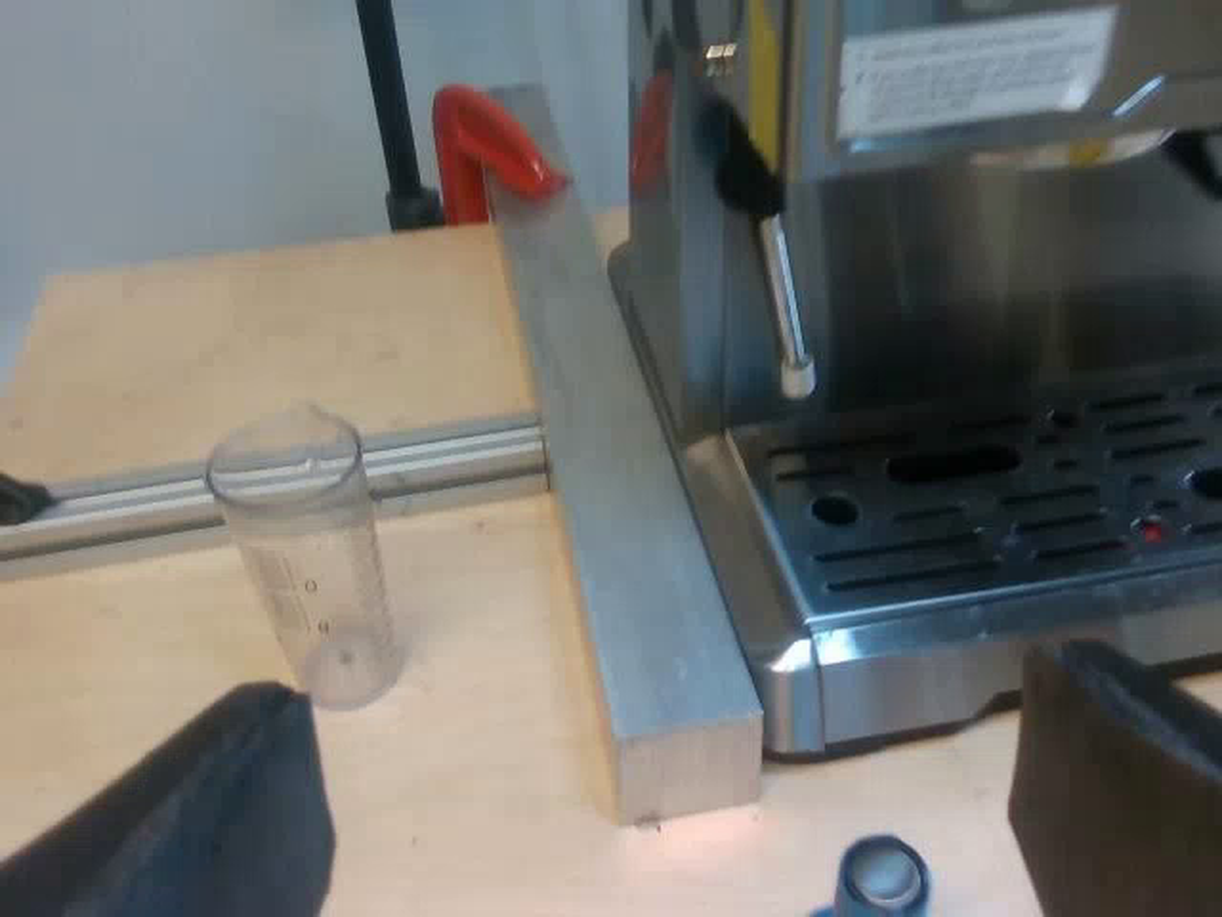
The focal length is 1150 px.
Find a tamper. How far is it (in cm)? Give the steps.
Pixel: (883, 879)
Edges: (837, 874), (928, 874)
Apparent size = 928 − 837 = 91 px
Physical size ≈ 2.4 cm
Distance = focal length × physical size / apparent size = 1150 × 2.4 / 91 = 30.3 cm
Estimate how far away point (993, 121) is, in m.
0.297
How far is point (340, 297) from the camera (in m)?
0.691
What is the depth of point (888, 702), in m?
0.407
